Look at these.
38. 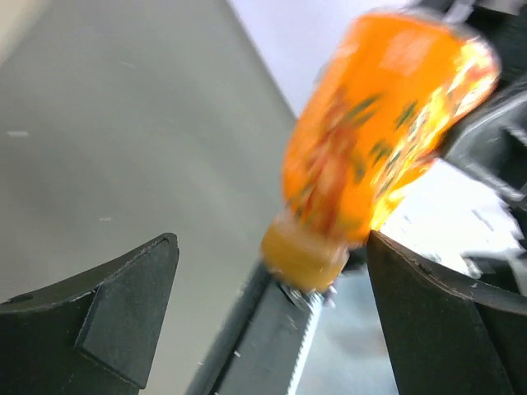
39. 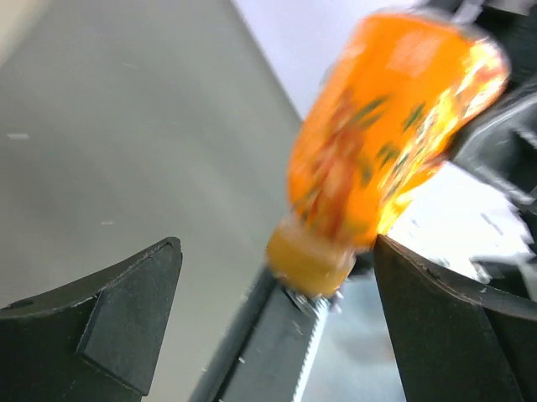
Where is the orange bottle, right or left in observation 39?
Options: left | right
right
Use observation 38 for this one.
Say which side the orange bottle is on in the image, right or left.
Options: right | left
right
